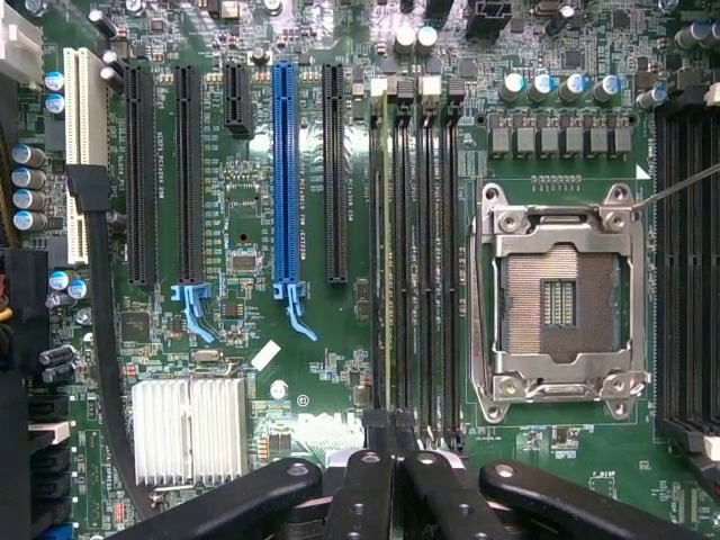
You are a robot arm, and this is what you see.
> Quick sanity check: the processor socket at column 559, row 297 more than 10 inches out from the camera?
No
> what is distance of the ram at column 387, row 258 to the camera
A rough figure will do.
7 inches
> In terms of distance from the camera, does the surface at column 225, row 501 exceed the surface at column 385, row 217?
No
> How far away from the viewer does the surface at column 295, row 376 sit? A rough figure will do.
8 inches
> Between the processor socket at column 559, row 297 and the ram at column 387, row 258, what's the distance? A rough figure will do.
3 inches
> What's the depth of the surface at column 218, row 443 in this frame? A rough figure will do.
7 inches
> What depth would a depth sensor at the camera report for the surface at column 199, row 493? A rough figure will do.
8 inches
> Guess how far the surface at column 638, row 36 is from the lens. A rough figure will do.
8 inches
